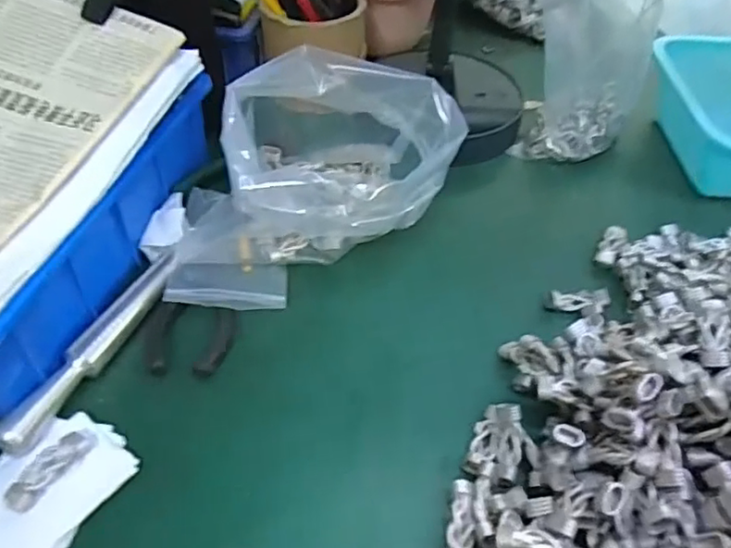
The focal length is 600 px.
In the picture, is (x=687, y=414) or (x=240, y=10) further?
(x=240, y=10)

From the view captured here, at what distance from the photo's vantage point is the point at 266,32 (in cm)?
56.9

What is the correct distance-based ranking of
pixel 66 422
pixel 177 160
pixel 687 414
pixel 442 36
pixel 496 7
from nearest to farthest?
pixel 687 414
pixel 66 422
pixel 177 160
pixel 442 36
pixel 496 7

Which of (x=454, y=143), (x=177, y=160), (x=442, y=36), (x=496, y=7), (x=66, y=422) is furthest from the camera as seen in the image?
(x=496, y=7)

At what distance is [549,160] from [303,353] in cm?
31.3

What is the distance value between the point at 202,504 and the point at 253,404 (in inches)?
2.69

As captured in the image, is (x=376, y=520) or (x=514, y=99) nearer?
(x=376, y=520)

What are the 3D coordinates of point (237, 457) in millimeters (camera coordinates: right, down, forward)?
(-75, 108, 355)

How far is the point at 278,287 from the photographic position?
429 millimetres

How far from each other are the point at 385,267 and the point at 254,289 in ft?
0.35

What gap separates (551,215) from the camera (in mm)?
518

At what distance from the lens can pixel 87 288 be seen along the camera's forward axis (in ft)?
1.28

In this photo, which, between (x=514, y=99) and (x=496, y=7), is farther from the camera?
(x=496, y=7)

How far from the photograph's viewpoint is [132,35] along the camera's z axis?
1.373ft

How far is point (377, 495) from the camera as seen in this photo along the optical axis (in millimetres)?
345

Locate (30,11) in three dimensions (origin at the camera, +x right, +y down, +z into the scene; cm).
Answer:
(-23.3, -18.2, 41.9)

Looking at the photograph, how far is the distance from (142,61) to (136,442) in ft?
0.82

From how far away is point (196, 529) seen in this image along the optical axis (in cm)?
32.1

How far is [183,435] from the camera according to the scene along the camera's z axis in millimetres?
358

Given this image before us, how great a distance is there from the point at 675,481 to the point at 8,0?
516 millimetres

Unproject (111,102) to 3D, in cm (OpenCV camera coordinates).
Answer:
(-16.5, -11.2, 39.2)

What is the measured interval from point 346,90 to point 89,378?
0.25 m

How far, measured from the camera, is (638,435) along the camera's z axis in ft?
1.05
